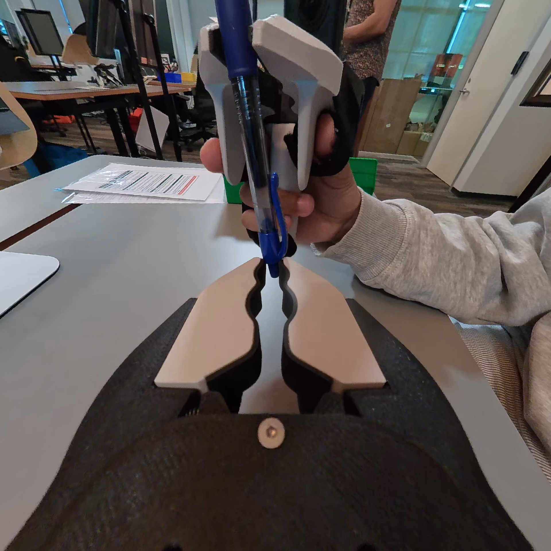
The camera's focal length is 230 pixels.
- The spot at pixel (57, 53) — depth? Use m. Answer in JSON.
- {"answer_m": 2.33}
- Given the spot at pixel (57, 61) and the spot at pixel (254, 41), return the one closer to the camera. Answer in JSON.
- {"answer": "spot at pixel (254, 41)"}
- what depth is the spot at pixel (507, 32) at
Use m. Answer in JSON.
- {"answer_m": 2.29}
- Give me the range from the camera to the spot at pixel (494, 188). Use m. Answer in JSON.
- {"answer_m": 2.47}
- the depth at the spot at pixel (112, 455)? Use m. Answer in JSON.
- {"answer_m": 0.05}
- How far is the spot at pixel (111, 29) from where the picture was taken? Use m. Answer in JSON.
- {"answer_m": 0.80}
